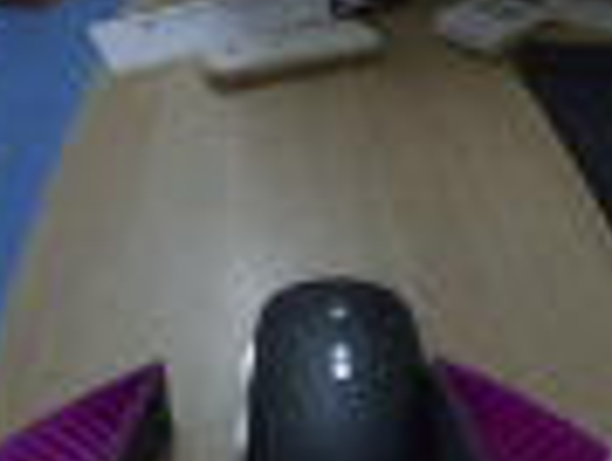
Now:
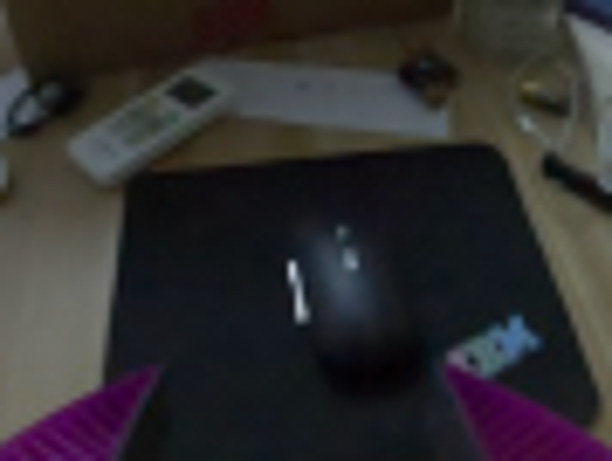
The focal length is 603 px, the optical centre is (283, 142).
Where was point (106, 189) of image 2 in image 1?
[489, 57]
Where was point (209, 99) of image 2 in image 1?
[542, 4]
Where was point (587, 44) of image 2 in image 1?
out of view
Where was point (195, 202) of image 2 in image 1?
[583, 69]
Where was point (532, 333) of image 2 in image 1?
out of view
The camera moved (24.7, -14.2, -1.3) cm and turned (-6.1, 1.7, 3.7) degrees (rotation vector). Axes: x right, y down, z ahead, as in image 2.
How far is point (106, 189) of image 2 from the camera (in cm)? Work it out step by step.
Same point in image 1: (489, 57)
Lens distortion: too large to triangulate
Depth by eye ~ 41.2 cm
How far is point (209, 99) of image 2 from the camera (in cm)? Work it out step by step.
Same point in image 1: (542, 4)
Lens distortion: too large to triangulate
Depth by eye ~ 45.4 cm
